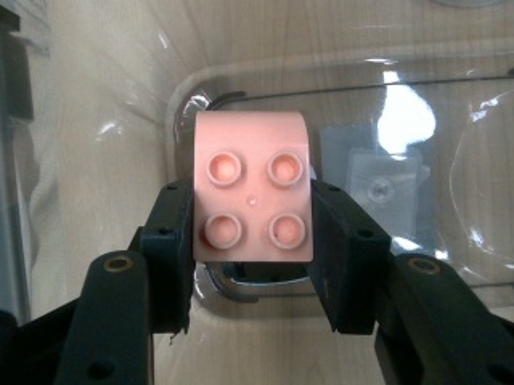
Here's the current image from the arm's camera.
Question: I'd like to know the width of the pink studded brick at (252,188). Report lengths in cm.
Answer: 4 cm

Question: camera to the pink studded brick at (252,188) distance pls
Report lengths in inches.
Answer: 4 in

